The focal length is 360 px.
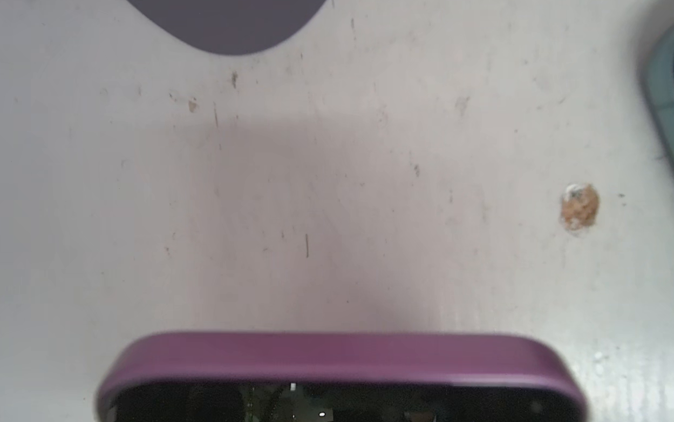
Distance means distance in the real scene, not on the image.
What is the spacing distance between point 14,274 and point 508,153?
0.586 feet

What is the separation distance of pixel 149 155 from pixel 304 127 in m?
0.06

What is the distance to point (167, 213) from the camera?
124 mm

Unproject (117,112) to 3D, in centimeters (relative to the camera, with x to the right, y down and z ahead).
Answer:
(-7.4, -3.0, 12.4)

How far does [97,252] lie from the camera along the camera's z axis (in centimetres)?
12.8

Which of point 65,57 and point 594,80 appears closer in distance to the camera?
point 594,80

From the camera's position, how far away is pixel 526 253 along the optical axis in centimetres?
10.7

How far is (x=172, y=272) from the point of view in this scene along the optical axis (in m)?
0.12

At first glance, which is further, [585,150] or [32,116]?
[32,116]

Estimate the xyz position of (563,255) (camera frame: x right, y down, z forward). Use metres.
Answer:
(0.065, 0.012, 0.106)

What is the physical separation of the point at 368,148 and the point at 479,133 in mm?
32

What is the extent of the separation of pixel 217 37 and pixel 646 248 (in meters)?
0.14

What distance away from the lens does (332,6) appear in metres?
0.11

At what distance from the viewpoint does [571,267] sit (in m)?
0.11

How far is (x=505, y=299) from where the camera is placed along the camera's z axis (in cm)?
10.9

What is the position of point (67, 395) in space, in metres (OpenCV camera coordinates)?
(-0.106, 0.068, 0.134)

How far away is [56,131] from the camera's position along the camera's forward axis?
0.13 meters

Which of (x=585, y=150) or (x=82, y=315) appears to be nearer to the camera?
(x=585, y=150)

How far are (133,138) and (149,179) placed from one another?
14 mm

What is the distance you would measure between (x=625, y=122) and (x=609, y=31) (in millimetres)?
23

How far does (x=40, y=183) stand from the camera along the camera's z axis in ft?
0.43
